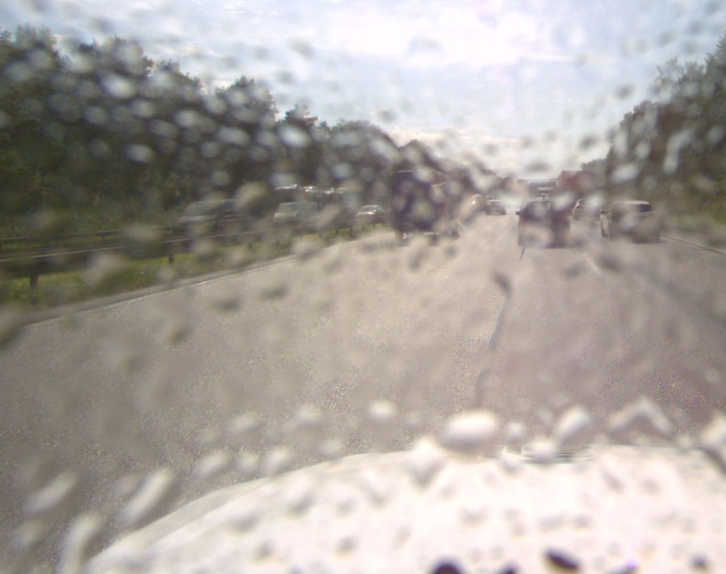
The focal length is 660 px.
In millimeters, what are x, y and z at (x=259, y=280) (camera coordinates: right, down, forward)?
(-1902, -191, 14423)

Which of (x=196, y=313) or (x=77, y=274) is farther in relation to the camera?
(x=77, y=274)

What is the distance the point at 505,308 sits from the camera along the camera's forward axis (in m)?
9.19

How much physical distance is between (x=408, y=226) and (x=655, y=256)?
1014cm

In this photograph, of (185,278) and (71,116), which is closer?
(185,278)

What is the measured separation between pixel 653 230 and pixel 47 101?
56.3m

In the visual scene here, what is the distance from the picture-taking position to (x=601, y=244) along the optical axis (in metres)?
20.5

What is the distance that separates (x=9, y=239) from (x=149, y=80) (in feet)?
125

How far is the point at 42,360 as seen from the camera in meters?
7.56

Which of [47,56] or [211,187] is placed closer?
[47,56]

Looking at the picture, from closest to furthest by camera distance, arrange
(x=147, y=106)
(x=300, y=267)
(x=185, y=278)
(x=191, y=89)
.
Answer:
(x=185, y=278) < (x=300, y=267) < (x=147, y=106) < (x=191, y=89)

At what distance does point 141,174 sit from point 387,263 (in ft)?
173

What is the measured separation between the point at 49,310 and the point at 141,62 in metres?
61.8

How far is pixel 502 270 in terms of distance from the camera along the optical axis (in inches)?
550

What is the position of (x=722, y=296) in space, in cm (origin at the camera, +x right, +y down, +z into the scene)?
(549, 23, 919)

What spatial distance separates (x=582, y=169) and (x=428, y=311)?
53602 mm

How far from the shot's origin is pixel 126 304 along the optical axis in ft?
37.6

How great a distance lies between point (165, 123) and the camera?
7804cm

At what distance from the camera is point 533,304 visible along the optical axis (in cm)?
938

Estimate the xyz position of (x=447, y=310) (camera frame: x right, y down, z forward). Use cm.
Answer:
(124, 32, 922)

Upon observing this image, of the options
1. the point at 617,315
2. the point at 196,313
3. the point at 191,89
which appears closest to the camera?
the point at 617,315

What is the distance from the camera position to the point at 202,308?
1069 centimetres

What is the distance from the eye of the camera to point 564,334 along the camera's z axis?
287 inches
